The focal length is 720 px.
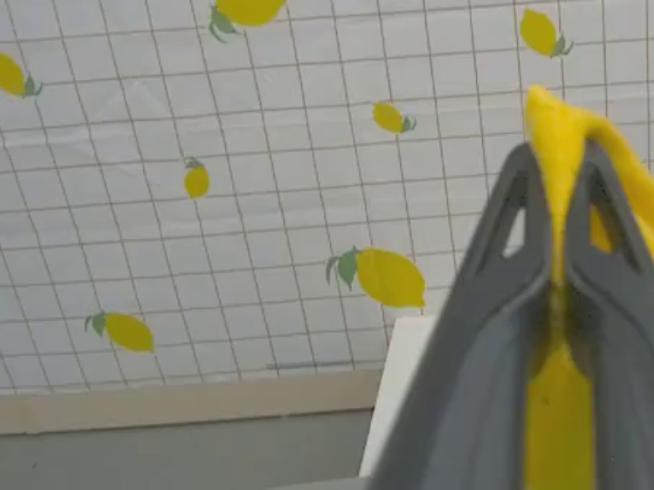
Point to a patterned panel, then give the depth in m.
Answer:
(419, 53), 0.776 m

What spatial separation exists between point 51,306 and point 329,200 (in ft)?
1.25

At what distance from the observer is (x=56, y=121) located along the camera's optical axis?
896 millimetres

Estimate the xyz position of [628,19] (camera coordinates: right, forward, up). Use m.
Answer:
(0.318, 0.710, 0.243)

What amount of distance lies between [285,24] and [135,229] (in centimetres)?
32.1

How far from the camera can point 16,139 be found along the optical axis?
36.08 inches

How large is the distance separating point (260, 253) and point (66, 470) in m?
0.39

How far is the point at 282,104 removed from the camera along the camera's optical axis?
836mm

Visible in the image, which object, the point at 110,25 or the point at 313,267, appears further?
the point at 313,267

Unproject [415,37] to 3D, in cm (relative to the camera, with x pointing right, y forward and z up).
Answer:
(8.8, 76.9, 22.7)

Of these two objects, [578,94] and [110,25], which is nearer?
[578,94]

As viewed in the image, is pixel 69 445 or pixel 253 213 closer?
pixel 253 213

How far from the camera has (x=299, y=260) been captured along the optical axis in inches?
36.78

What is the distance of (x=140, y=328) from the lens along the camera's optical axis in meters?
1.02

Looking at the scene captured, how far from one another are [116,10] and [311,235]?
0.33 m

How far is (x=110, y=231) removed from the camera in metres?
0.96

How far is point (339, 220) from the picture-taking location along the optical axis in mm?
898

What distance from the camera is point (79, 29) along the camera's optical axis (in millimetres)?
835
